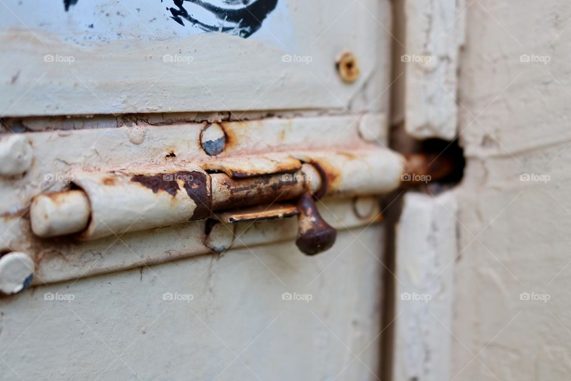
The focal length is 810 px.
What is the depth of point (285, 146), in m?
0.292
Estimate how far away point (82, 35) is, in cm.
24.1
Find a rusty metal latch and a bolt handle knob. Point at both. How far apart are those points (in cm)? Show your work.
Rusty metal latch: pixel (220, 194), depth: about 25.7 cm
Bolt handle knob: pixel (313, 228), depth: about 27.4 cm
Gap across the image: about 3.2 cm
Depth gap = 27.4 - 25.7 = 1.7 cm
Straight-line distance = sqrt(gap across the image^2 + depth gap^2) = sqrt(3.2^2 + 1.7^2) = 3.6 cm
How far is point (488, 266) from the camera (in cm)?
31.7
